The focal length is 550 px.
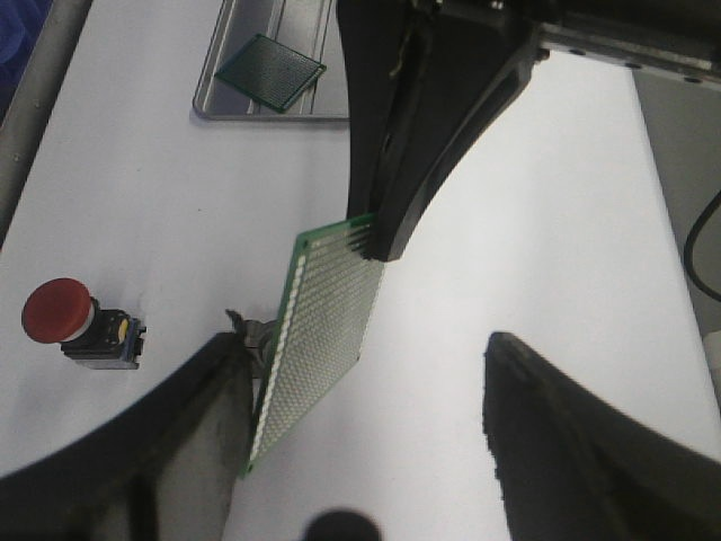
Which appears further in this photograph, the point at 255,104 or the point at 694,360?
the point at 255,104

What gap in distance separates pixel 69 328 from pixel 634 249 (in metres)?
0.349

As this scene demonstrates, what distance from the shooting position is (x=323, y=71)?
471mm

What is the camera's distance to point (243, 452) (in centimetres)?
11.8

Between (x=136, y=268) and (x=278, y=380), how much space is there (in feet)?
1.017

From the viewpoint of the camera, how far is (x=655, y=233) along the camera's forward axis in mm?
372

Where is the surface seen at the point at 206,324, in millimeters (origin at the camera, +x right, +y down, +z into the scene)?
(-106, 54, 378)

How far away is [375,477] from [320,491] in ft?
0.108

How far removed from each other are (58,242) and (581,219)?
1.263 feet

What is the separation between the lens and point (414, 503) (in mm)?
314

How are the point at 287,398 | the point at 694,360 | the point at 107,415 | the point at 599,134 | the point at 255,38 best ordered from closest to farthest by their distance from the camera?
the point at 287,398 → the point at 694,360 → the point at 107,415 → the point at 599,134 → the point at 255,38

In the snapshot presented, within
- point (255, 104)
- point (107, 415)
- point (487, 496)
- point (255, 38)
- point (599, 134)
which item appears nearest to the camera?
point (487, 496)

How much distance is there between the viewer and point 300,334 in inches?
5.25

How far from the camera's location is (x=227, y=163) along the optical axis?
1.444ft

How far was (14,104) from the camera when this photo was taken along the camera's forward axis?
450 millimetres

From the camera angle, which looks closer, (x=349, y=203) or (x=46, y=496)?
(x=46, y=496)

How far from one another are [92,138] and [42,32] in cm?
11.1

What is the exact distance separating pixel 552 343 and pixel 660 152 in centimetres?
17.1

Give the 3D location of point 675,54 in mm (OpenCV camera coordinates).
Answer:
(78, -47, 138)

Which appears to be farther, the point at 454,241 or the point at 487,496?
the point at 454,241

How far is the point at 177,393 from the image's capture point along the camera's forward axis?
9.0 centimetres

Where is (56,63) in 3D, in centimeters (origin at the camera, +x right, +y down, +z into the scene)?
(-27.6, -16.5, 50.5)

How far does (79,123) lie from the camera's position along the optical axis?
47.6 centimetres
